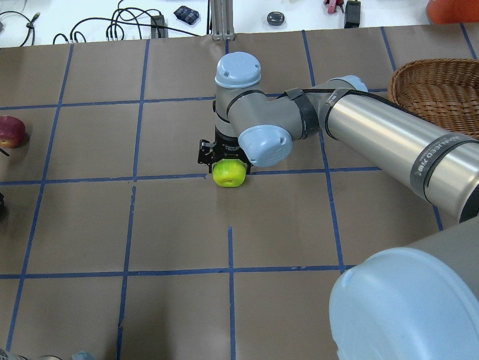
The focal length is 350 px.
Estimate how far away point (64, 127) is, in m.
0.974
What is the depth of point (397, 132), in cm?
40.7
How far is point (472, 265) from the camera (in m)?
0.212
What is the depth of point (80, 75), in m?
1.044
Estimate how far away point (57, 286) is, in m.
0.794
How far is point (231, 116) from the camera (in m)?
0.582
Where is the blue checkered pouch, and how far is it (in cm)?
(190, 16), 120.8 cm
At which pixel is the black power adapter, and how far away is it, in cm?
(353, 8), 117.6 cm
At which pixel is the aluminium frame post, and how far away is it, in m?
(222, 16), 0.991 m
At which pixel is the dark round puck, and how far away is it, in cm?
(275, 18), 117.7 cm
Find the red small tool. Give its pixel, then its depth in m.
(331, 5), 1.205 m
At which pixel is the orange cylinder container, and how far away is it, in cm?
(438, 12), 110.8 cm
